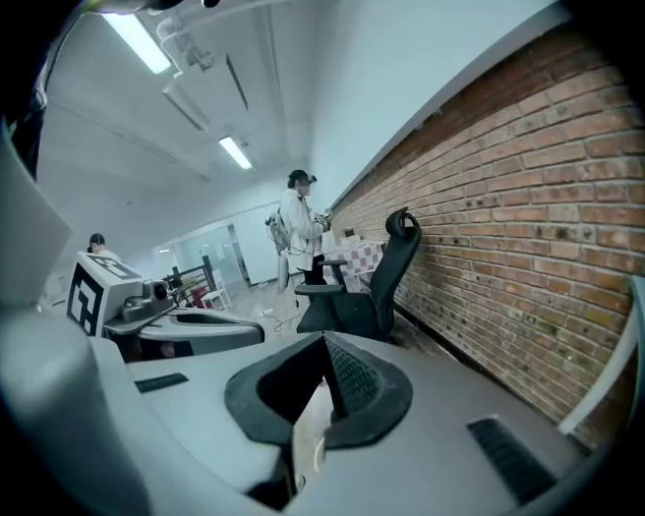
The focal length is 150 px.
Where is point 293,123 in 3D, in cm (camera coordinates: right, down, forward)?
(-54.1, -248.4, 227.4)

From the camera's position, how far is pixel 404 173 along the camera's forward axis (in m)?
0.896

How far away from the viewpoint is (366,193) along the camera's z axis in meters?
1.540

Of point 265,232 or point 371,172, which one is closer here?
point 371,172

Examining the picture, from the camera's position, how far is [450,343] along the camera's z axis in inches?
31.04

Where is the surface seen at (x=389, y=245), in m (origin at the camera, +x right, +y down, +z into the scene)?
(0.487, -0.089, 1.067)

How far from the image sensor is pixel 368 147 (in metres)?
0.967

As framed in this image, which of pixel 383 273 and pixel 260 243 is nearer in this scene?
pixel 383 273

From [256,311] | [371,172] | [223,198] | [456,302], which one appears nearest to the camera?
[456,302]

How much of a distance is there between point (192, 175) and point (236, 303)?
3.467 m

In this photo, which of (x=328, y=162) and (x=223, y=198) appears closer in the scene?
(x=328, y=162)

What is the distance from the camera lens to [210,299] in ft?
9.400

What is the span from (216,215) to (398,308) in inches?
185.42

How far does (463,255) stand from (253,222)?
4.266 metres

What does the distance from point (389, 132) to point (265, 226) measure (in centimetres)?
376.0

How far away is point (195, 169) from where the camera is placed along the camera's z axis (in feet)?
9.048

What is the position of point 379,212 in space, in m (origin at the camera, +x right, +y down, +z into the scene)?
(0.557, -0.445, 1.403)

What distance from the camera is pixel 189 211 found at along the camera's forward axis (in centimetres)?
353.2

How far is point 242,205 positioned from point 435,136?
4.317 meters

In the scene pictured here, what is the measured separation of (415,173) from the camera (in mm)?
799

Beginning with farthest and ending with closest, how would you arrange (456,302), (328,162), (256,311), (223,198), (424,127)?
(223,198) > (256,311) > (328,162) > (456,302) > (424,127)

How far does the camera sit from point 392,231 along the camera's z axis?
939 mm

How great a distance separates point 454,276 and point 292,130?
3426mm
